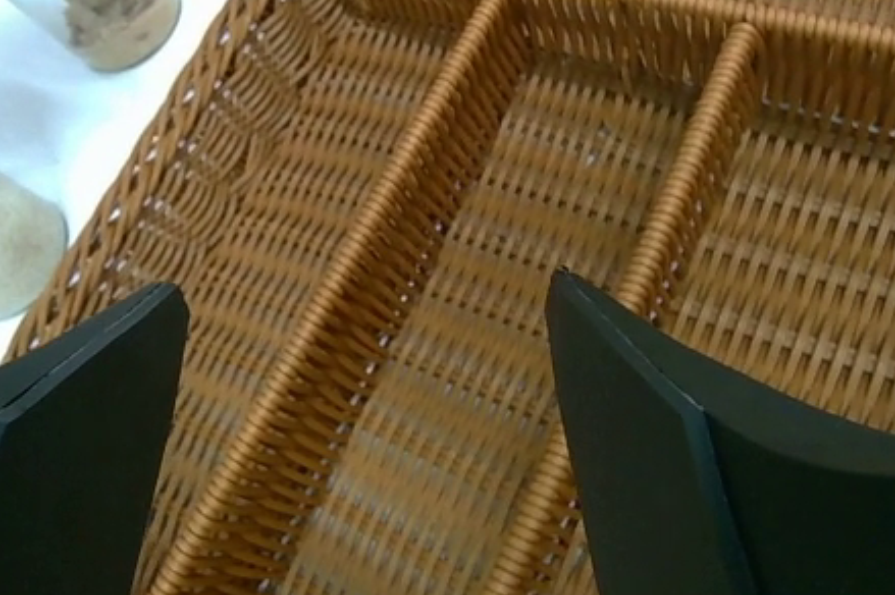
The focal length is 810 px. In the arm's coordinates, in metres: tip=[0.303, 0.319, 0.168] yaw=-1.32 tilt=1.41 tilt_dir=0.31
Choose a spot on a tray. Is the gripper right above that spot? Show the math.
Tray: pixel (408, 206)
Where the gripper would land: (521, 447)
Offset right in the image ≈ -0.024 m
Offset up in the image ≈ 0.073 m
Image right, in the arm's axes = (cos(yaw), sin(yaw)) = (cos(-1.32), sin(-1.32)) = (0.248, -0.969)
Image up, in the arm's axes = (-sin(yaw), cos(yaw)) = (0.969, 0.248)
Move = offset right * image right + offset up * image up = -0.024 * (0.248, -0.969) + 0.073 * (0.969, 0.248) = (0.065, 0.041) m
New position = tip + move = (0.303, 0.319) + (0.065, 0.041) = (0.368, 0.360) m
Length of the move = sqrt(0.065^2 + 0.041^2) = 0.077 m
Lined up (within 0.02 m)? 0.077 >= 0.02, so no
